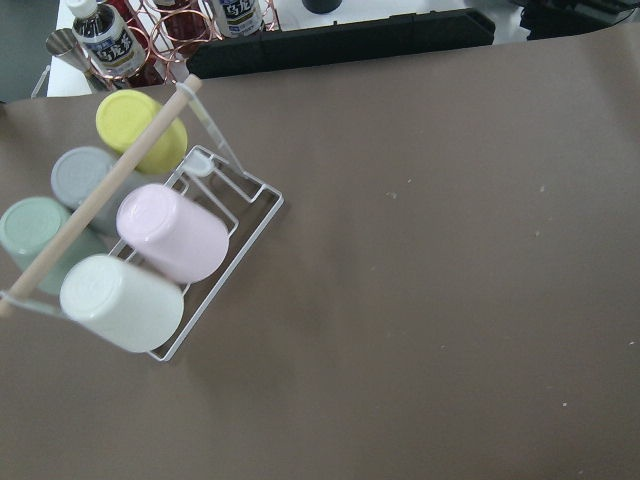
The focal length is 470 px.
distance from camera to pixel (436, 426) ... 45.9 cm
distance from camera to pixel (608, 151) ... 52.8 cm
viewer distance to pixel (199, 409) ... 48.6 cm
